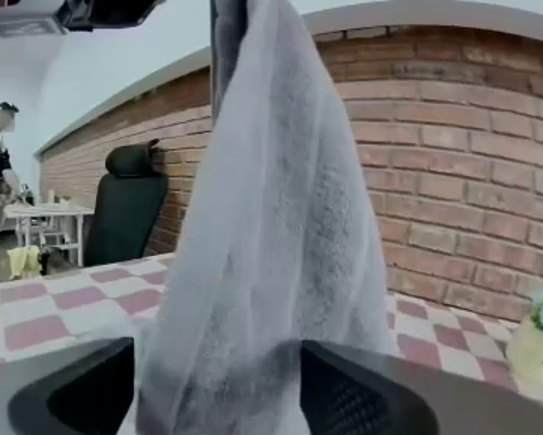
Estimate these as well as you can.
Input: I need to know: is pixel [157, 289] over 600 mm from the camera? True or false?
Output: False.
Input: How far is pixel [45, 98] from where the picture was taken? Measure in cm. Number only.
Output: 193.4
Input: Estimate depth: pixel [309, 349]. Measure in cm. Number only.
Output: 8.0
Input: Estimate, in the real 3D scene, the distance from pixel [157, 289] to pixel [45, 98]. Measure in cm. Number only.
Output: 363.5
